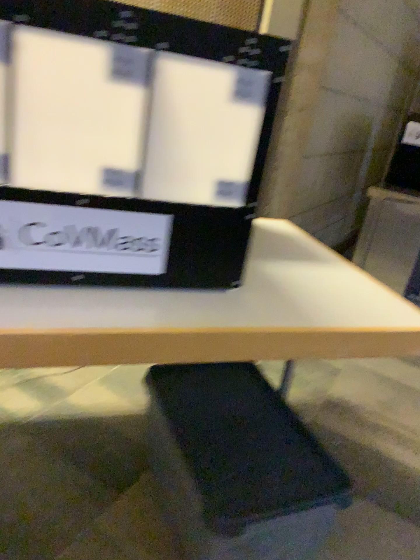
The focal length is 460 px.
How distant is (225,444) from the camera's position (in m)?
1.19

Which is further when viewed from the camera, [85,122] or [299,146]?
[299,146]

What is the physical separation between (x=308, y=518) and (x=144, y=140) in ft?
2.97

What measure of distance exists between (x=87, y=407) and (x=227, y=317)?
1.00 m

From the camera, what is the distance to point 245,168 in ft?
3.13

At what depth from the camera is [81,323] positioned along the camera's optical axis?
0.81 m

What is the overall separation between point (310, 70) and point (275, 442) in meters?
1.65

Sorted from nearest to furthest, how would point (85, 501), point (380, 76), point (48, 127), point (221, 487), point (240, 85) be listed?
point (48, 127) → point (240, 85) → point (221, 487) → point (85, 501) → point (380, 76)

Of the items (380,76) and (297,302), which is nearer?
(297,302)

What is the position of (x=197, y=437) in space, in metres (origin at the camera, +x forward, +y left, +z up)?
(1.19, 0.03, -0.42)

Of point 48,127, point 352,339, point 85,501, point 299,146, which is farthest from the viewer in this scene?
point 299,146

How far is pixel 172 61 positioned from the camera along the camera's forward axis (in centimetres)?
82

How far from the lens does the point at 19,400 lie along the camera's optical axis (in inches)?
66.0

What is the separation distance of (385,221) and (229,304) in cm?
210

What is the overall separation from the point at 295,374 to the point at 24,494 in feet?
4.20

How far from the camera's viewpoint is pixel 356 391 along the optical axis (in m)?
2.13

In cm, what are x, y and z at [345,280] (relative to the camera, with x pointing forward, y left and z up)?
(127, -37, -2)

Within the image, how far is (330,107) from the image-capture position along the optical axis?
295 centimetres

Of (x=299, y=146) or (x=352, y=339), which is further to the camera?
(x=299, y=146)

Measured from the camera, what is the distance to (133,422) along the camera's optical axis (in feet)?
5.52

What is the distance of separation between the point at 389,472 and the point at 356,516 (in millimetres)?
275

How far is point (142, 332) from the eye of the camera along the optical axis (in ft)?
2.76

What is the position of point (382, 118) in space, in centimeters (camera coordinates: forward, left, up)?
(450, -169, 151)
